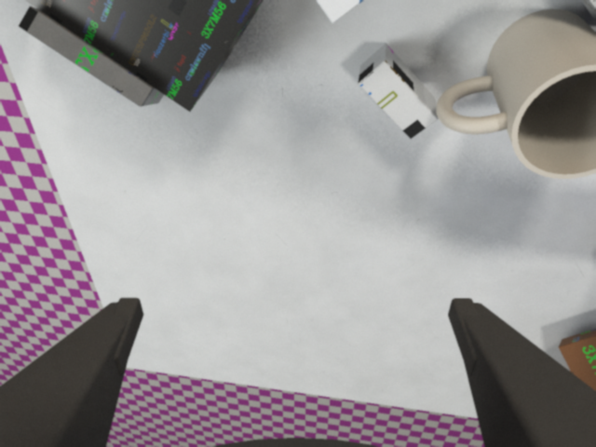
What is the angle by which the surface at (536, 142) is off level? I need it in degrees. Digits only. 90
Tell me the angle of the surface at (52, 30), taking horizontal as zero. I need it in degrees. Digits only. 30
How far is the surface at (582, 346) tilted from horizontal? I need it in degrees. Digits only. 44
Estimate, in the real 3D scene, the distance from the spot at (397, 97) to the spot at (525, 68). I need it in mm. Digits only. 80
